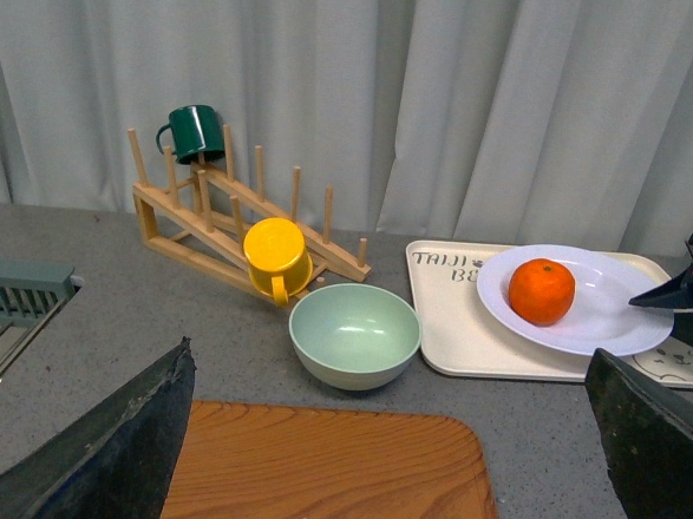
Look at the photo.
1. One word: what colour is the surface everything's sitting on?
Grey
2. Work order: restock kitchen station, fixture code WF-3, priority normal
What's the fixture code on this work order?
The fixture code is WF-3.
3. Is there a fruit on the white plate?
Yes, an orange one.
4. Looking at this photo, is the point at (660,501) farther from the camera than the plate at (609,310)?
No.
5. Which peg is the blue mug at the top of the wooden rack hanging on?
The mug at the top of the rack is dark green, not blue.
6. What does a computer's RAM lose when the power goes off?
Its stored data
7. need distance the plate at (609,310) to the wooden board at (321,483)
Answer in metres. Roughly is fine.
Roughly 0.46 metres.
